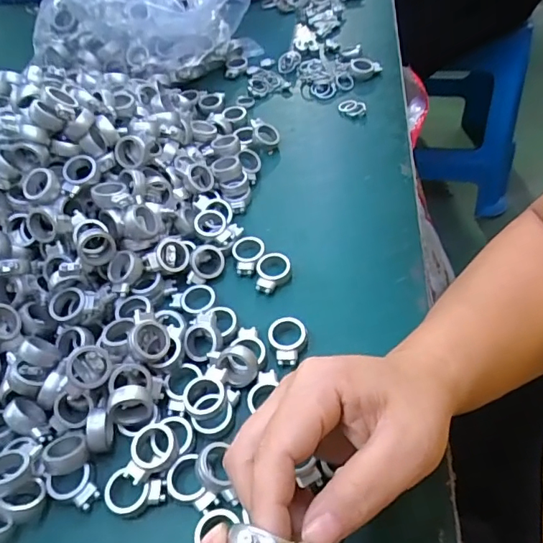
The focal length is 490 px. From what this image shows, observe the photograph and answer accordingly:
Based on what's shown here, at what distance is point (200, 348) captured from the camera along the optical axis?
342 millimetres

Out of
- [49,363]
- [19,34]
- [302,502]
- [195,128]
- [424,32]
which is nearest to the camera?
[302,502]

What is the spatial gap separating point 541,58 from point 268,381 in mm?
1811

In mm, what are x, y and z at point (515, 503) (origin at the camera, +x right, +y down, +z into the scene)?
(172, 163, 345)

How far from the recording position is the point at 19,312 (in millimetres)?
331

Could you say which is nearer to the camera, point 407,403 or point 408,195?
point 407,403

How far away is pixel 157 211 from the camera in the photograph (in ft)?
1.258

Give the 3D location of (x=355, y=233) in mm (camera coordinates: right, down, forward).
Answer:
(68, -31, 396)

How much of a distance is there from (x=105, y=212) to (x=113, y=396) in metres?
0.140

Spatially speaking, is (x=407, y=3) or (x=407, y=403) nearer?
(x=407, y=403)

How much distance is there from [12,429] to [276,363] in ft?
0.548

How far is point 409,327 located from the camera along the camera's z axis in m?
0.336

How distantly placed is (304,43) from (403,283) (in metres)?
0.338

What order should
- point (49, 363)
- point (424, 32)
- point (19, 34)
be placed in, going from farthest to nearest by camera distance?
point (424, 32) > point (19, 34) > point (49, 363)

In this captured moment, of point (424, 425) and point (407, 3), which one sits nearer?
point (424, 425)

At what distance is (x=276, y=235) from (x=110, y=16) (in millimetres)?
276

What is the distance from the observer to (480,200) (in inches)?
48.86

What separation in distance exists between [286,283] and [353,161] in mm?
148

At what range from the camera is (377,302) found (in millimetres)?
352

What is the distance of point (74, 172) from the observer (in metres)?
0.380

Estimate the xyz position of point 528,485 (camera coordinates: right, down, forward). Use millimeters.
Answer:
(180, 150, 341)

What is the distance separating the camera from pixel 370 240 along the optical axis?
39.0 centimetres

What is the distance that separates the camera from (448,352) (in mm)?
251
